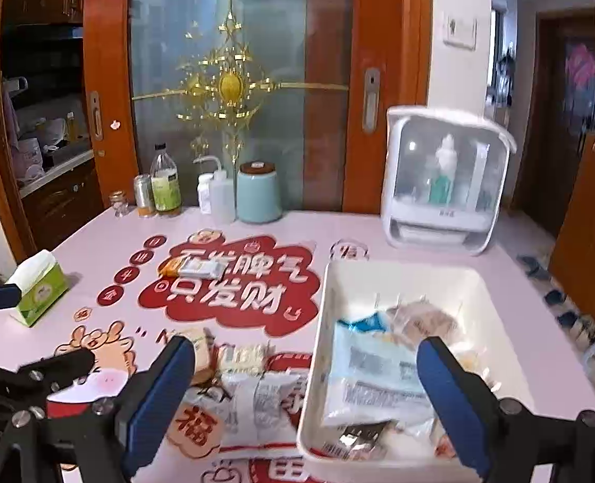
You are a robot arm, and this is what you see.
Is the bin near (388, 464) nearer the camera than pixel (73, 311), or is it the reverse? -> the bin near (388, 464)
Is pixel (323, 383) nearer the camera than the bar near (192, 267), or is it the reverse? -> pixel (323, 383)
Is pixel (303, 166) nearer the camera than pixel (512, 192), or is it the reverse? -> pixel (303, 166)
